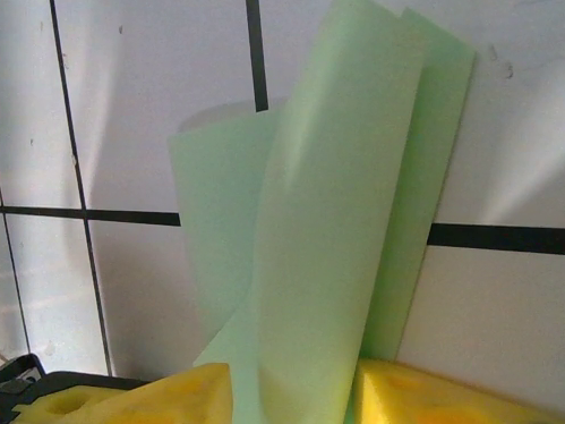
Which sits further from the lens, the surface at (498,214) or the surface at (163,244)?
The surface at (163,244)
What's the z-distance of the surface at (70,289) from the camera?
Around 19.3 centimetres
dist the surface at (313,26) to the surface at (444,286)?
Around 5.5 centimetres
